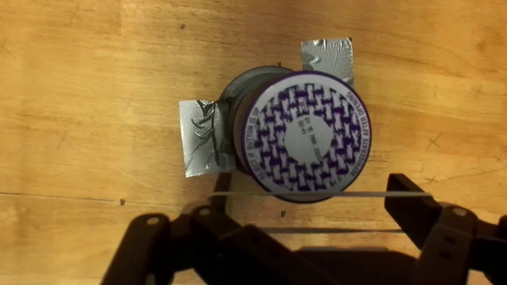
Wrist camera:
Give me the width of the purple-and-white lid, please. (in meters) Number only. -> 0.063
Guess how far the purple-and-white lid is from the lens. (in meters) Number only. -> 0.139
